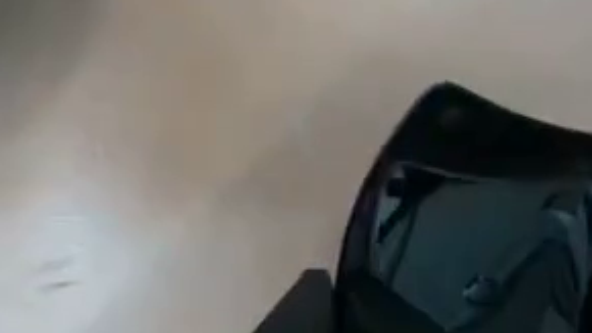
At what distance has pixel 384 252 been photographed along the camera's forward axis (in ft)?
0.381

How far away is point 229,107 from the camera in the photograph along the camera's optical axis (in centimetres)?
11.6

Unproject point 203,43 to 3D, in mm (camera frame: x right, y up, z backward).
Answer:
(-16, 21, -112)

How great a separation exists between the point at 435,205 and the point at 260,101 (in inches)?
1.42

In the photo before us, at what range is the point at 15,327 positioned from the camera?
12.1 cm

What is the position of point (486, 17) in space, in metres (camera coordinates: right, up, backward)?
(0.034, 0.027, -0.120)

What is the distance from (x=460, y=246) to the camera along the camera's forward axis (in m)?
0.119

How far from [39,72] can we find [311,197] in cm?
5.2

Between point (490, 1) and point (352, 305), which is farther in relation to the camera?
point (490, 1)

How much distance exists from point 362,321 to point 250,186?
0.139ft

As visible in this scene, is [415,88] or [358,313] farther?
[415,88]

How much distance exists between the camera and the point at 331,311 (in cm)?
8.9

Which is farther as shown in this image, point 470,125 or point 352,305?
point 470,125

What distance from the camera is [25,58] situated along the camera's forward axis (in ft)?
0.355

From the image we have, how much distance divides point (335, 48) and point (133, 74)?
0.115ft

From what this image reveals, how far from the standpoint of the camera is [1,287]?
0.119 meters

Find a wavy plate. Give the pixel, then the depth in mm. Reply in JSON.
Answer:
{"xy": [588, 278], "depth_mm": 126}

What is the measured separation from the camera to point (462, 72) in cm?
12.2
